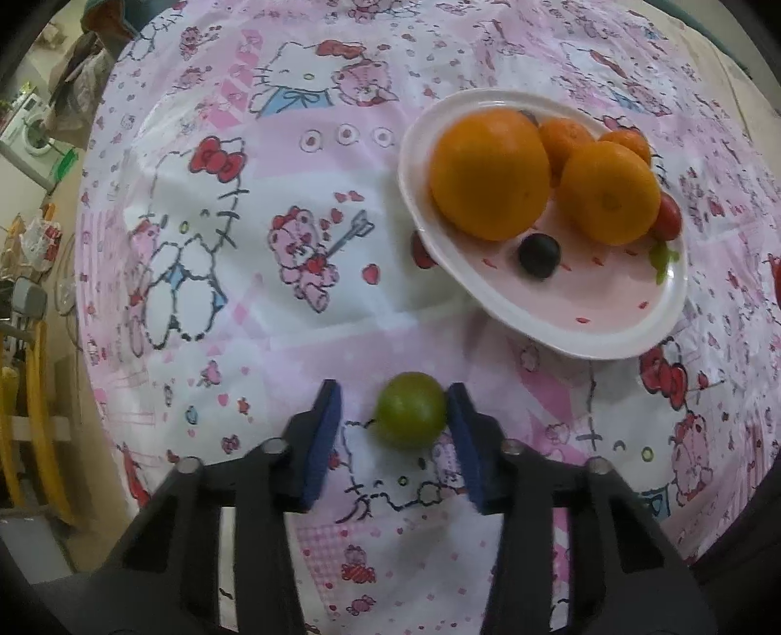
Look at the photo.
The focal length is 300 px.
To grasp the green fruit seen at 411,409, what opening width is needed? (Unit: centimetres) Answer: roughly 2.8 centimetres
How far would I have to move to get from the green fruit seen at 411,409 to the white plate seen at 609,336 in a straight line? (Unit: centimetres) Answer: roughly 10.0 centimetres
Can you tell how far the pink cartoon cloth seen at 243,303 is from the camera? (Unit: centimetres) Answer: roughly 13.2 centimetres
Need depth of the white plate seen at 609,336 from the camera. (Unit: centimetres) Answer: roughly 11.6 centimetres
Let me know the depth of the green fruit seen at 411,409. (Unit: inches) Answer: roughly 4.2 inches
